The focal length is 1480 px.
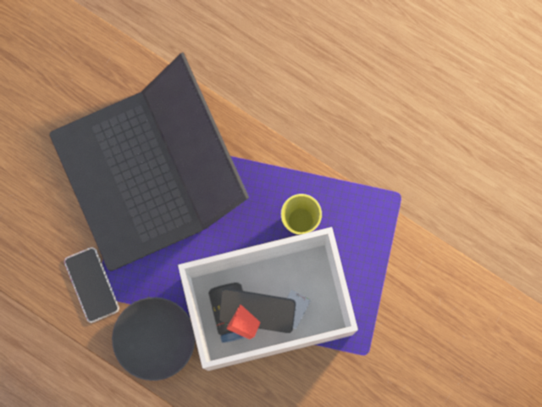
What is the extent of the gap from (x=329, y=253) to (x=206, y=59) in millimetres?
996

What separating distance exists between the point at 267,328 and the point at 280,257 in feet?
0.574

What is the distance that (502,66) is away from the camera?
379.1 cm

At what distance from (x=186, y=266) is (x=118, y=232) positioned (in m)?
0.273

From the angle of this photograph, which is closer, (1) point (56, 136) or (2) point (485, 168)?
(1) point (56, 136)

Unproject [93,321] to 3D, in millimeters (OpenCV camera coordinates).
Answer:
(-360, 240, 3014)

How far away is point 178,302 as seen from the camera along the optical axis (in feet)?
9.921

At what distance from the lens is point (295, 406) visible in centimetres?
299.5

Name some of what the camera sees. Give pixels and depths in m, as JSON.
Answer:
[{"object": "cup", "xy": [301, 214], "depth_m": 3.042}, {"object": "phone", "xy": [260, 308], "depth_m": 2.915}]

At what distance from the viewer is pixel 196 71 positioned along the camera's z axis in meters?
3.794

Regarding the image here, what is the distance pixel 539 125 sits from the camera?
3.770m

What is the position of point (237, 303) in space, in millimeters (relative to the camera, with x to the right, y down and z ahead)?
(-66, 196, 2921)

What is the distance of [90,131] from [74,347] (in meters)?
0.827

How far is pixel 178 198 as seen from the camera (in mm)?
3039

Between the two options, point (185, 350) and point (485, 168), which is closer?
point (185, 350)

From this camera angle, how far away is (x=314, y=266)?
9.937 feet

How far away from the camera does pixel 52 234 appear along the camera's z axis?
119.87 inches
